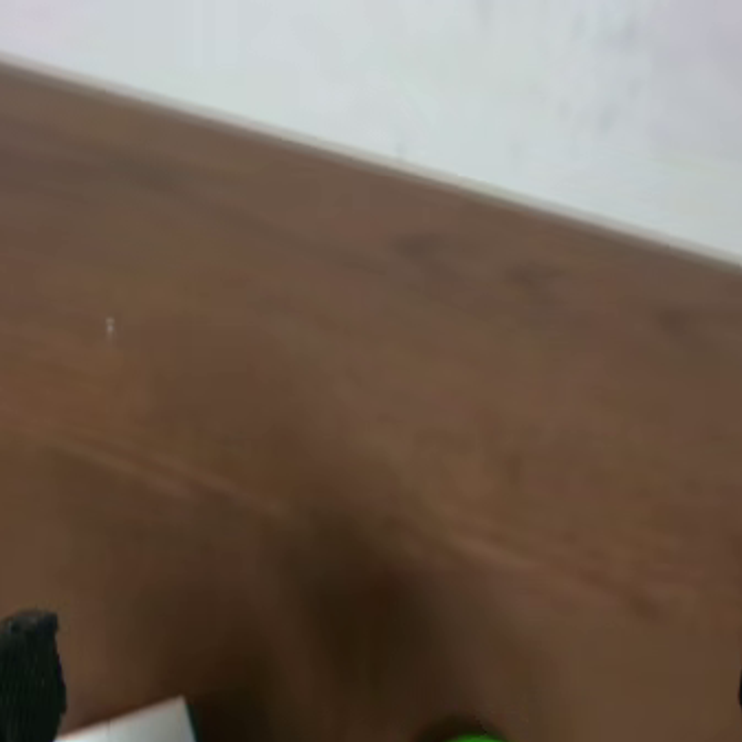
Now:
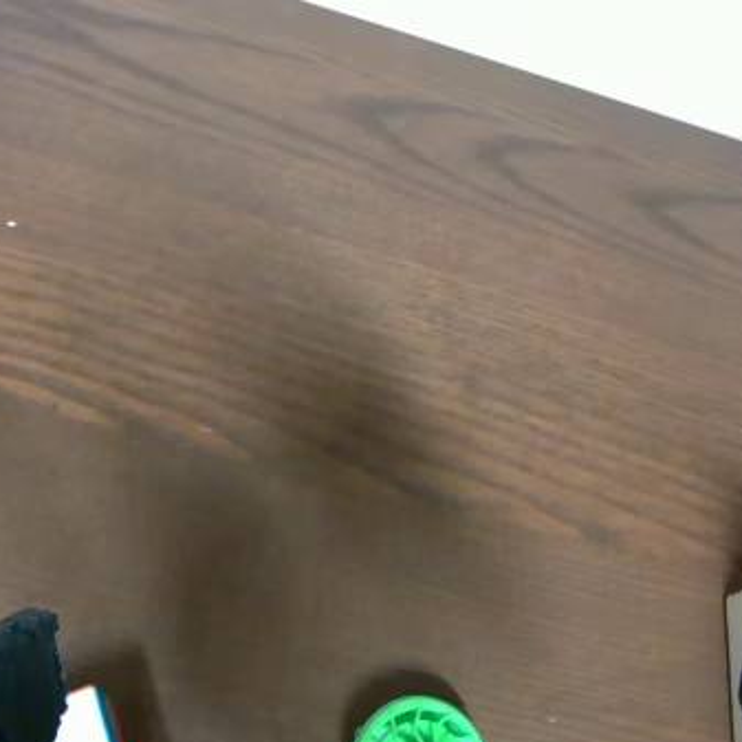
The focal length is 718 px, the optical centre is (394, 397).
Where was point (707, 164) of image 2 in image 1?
[719, 285]
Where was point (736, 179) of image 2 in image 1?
out of view
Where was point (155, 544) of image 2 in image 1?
[229, 600]
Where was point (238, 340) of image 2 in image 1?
[304, 426]
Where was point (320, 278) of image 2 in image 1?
[376, 376]
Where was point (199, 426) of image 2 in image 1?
[269, 498]
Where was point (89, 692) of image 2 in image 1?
[179, 707]
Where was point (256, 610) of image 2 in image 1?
[321, 664]
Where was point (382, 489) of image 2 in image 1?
[435, 559]
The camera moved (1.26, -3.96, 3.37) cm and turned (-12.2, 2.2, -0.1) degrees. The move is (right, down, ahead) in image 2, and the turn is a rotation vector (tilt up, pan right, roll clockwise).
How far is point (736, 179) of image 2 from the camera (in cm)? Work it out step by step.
Same point in image 1: out of view, so can't triangulate
Depth by eye ≈ 51.2 cm
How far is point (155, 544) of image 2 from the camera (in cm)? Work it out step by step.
Same point in image 1: (229, 600)
Lens distortion: small
Without the rotation = (229, 600) rotated by (12.2, -2.2, 0.1) degrees = (206, 443)
Parallax in y = 443 − 544 = -101 px
Pixels from centre = 443 − 397 = 46 px
Depth = (focal length × move down − pixels from centre × move ahead) ÷ parallax = (718 × (-3.96) − 46 × 3.37) ÷ (-101) = (-2843.28 − 155.02) ÷ (-101) = -2998.3 ÷ (-101) = 29.7 cm
